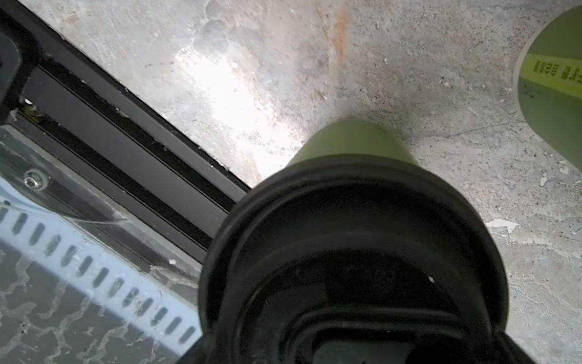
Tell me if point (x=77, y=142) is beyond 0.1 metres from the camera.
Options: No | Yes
Yes
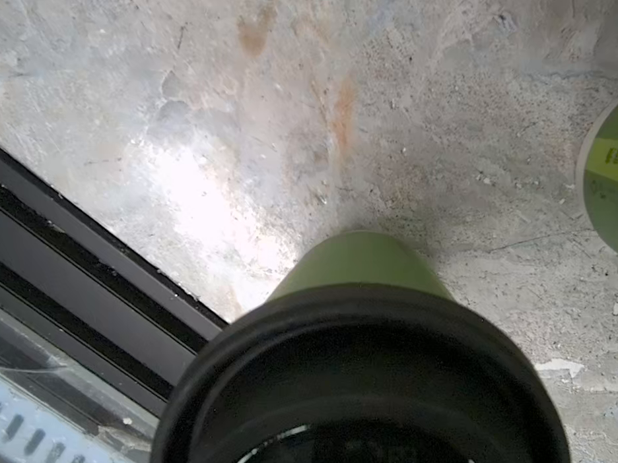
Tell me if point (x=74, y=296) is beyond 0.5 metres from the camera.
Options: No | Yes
No
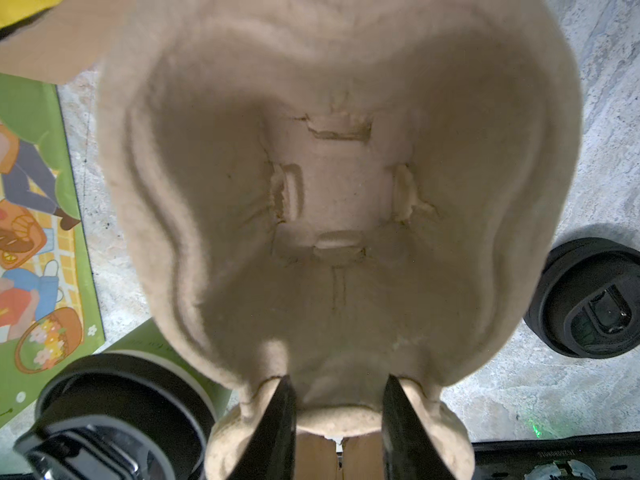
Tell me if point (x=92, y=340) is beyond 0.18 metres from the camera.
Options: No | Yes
Yes
